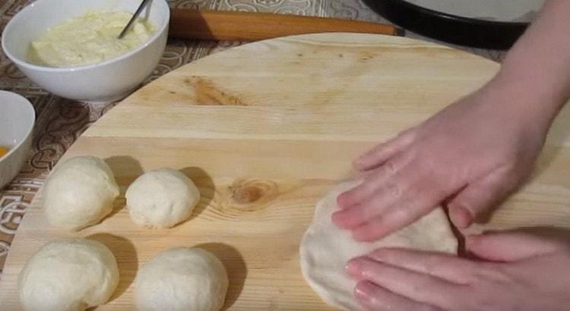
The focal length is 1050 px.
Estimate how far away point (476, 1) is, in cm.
102.0
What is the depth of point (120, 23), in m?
1.038
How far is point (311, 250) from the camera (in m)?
0.788
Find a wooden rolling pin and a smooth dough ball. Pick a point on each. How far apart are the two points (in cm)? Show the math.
Wooden rolling pin: pixel (260, 24), depth ~ 104.9 cm
Smooth dough ball: pixel (79, 193), depth ~ 80.0 cm
Gap across the image ~ 20.8 cm
Depth gap = 104.9 - 80.0 = 24.9 cm
Distance = sqrt(gap across the image**2 + depth gap**2) = sqrt(20.8**2 + 24.9**2) = 32.4 cm
